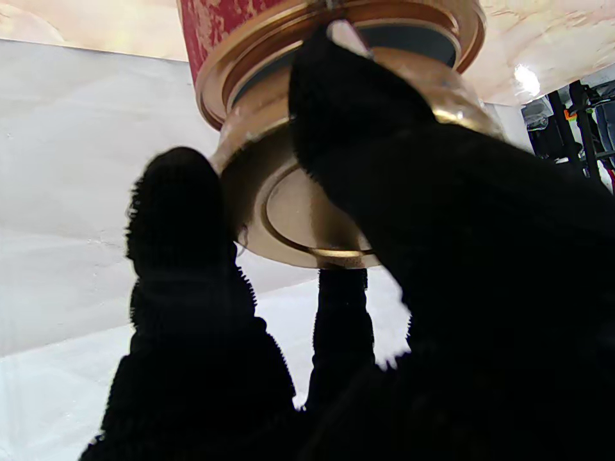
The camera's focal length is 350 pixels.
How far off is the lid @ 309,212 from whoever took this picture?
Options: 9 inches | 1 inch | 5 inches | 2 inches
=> 5 inches
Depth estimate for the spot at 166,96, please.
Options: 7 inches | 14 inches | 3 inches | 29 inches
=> 14 inches
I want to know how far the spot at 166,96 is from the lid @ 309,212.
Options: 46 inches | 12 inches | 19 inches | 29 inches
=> 12 inches
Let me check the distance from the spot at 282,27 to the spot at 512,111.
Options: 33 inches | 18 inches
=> 33 inches
